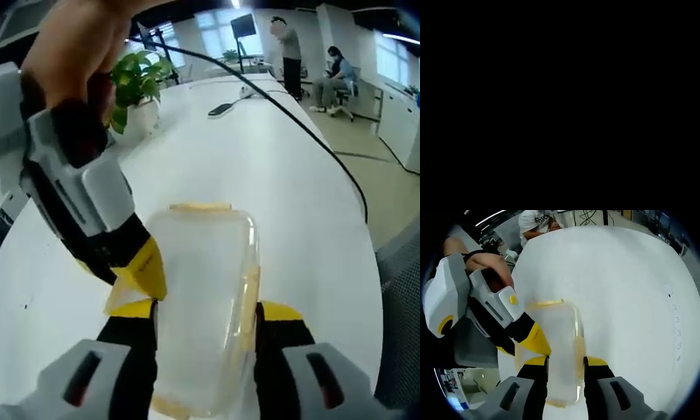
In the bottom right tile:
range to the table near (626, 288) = 193 mm
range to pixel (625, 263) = 212 mm
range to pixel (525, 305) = 258 mm
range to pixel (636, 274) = 193 mm
